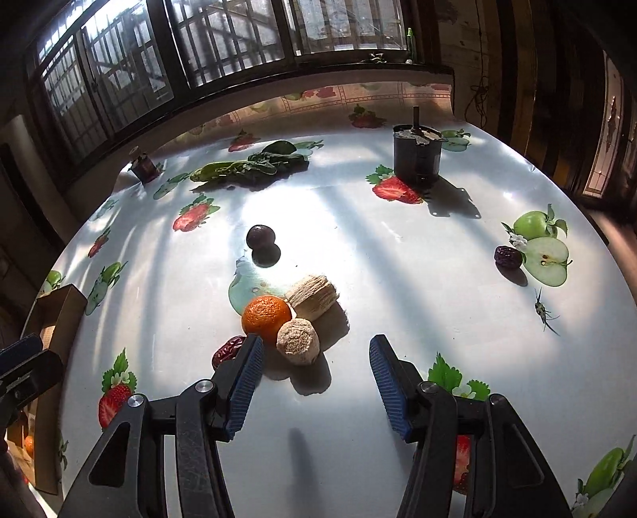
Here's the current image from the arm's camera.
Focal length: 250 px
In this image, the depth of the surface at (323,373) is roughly 141 mm.
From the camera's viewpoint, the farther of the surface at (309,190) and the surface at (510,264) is the surface at (309,190).
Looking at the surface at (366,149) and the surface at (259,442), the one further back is the surface at (366,149).
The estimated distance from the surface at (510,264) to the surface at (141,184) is 718 mm.
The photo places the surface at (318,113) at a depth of 428 mm.
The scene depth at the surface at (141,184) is 476 mm.
